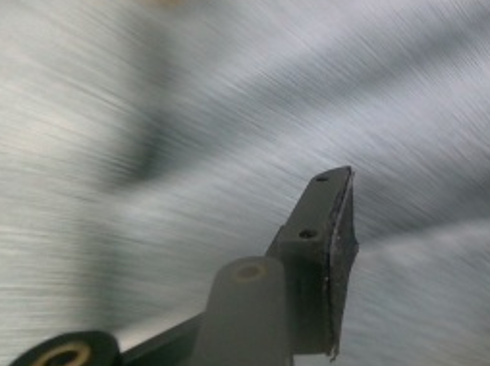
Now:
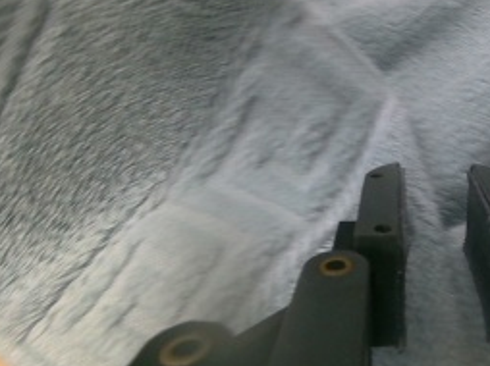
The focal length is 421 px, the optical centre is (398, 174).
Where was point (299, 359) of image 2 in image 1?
on the gripper
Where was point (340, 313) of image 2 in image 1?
on the gripper
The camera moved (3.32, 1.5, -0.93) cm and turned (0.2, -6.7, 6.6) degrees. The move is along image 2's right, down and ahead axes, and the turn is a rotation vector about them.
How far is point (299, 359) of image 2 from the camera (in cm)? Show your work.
In image 1: it moves with the camera, so can't triangulate
Estimated depth ≈ 5.2 cm
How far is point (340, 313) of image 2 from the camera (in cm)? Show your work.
In image 1: it moves with the camera, so can't triangulate
Estimated depth ≈ 6.1 cm
